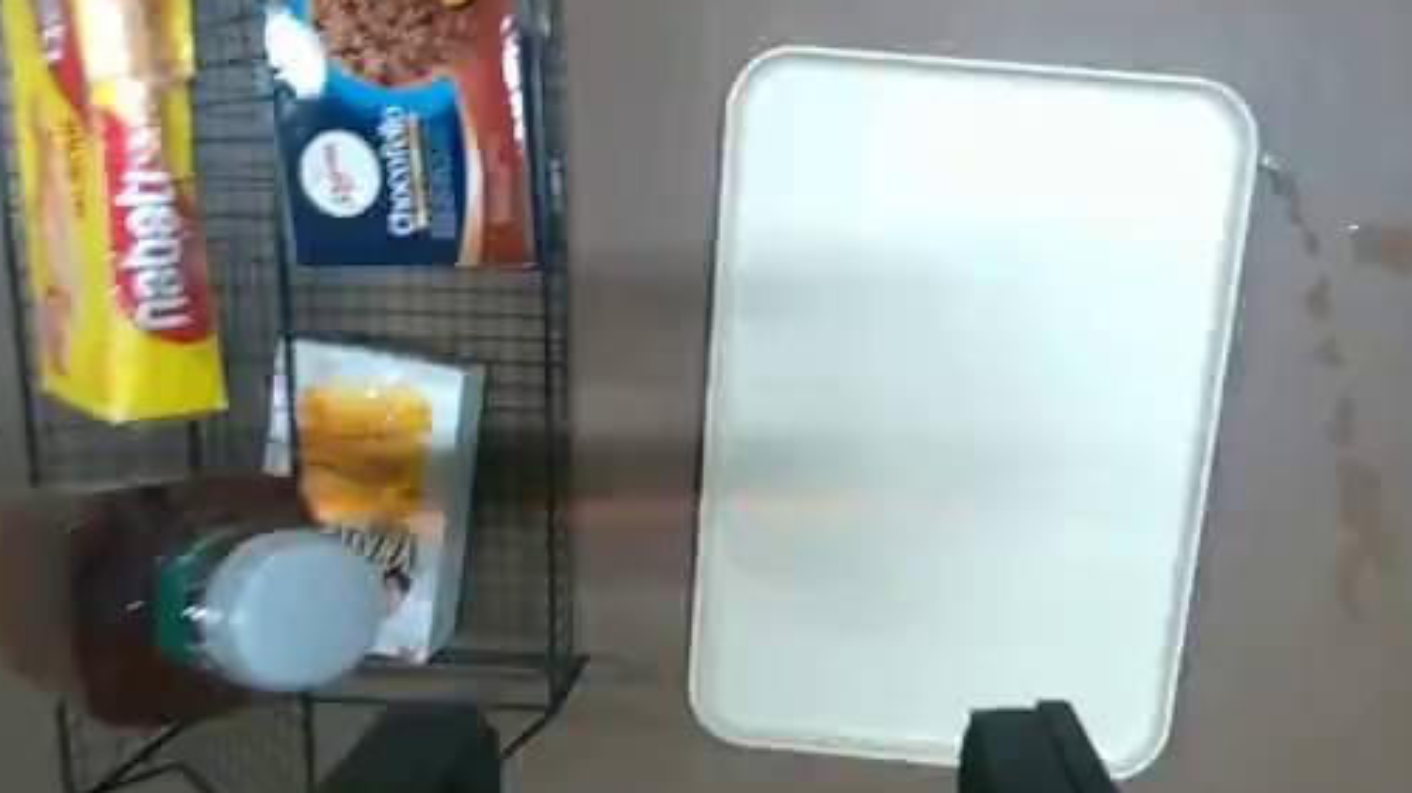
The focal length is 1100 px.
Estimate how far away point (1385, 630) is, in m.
0.596
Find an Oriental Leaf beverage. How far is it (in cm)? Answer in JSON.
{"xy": [201, 599], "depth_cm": 27.8}
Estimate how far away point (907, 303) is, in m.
0.575
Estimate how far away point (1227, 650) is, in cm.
60.2
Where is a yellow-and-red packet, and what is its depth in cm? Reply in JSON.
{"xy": [108, 122], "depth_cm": 35.7}
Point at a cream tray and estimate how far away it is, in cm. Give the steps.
Location: (964, 407)
Edges: (938, 766), (997, 63)
Span in pixels = √((997 − 938)² + (766 − 63)²) = 705 px
Physical span ≈ 38.6 cm
Distance from the camera = focal length × physical span ÷ span in pixels = 1100 × 38.6 ÷ 705 = 60.2 cm
